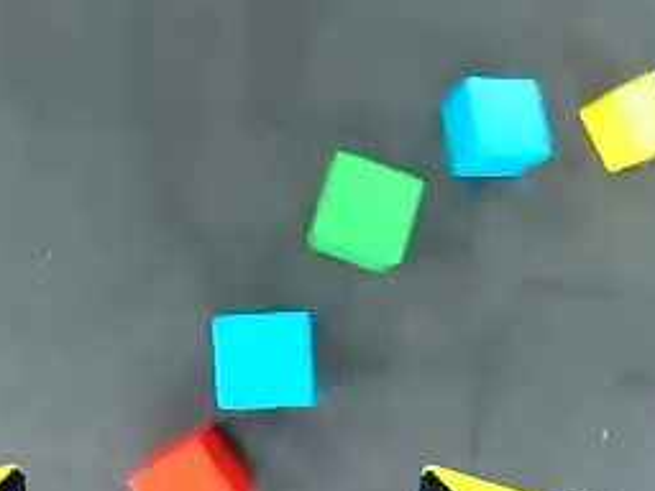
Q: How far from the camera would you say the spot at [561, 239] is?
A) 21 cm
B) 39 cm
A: A) 21 cm
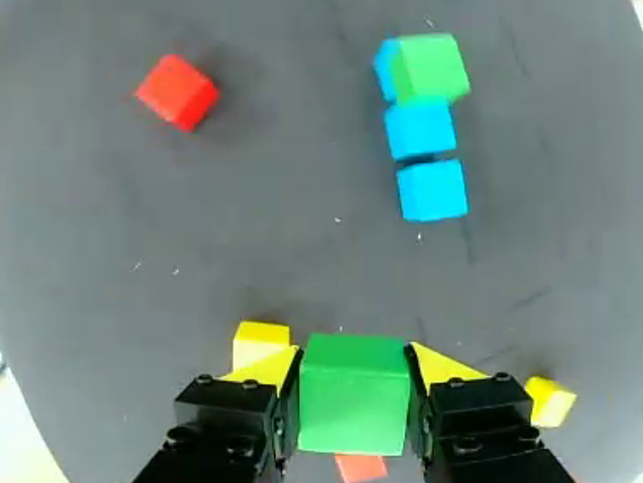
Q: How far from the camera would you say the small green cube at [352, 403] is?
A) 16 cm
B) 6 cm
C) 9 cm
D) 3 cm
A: C) 9 cm
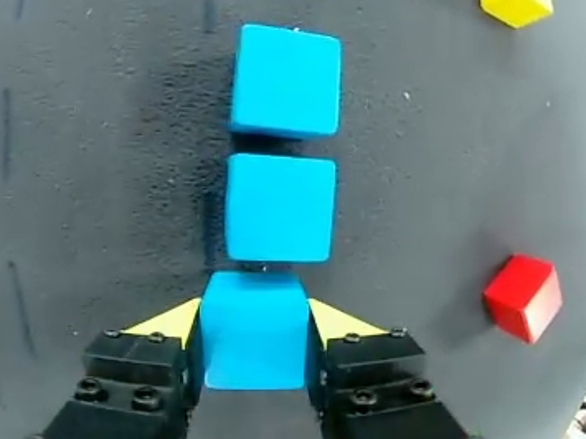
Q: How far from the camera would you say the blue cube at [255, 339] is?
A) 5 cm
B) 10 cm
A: B) 10 cm
